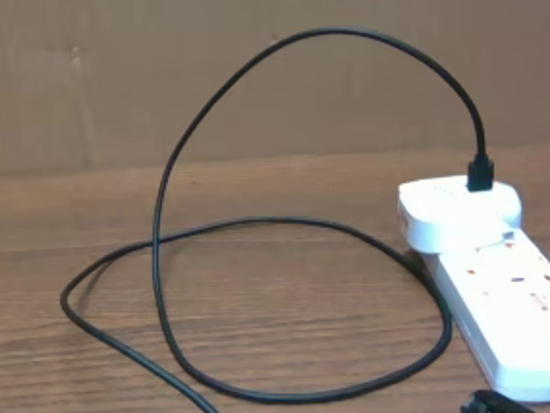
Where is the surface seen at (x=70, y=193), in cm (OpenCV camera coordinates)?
(-19.6, -1.2, 57.8)

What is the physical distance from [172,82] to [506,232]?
1.069 ft

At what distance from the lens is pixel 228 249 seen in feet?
1.57

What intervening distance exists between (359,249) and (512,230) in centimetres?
9.9

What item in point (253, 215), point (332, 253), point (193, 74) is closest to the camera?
point (332, 253)

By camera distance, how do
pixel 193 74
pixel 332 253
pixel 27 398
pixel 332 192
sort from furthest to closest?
pixel 193 74, pixel 332 192, pixel 332 253, pixel 27 398

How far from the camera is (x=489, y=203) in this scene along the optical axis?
417 mm

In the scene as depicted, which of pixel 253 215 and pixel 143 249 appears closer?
pixel 143 249

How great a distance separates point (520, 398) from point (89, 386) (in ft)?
0.74

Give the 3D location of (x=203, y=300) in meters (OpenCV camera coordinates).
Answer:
(-0.050, 0.063, 0.424)

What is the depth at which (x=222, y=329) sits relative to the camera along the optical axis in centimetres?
39.6

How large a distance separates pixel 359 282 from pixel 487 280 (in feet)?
0.26

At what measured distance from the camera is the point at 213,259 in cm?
46.8

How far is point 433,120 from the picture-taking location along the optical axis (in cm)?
62.5

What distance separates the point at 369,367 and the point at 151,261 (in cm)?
18.4

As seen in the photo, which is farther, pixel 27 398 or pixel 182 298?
pixel 182 298

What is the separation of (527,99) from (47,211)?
45.2 centimetres

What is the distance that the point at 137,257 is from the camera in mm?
474

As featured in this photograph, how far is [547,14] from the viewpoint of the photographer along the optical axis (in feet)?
1.93

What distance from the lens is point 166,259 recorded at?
470mm

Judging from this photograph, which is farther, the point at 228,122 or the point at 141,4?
the point at 228,122

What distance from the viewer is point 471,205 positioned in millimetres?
415

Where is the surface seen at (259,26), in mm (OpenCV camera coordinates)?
(-16, -166, 578)
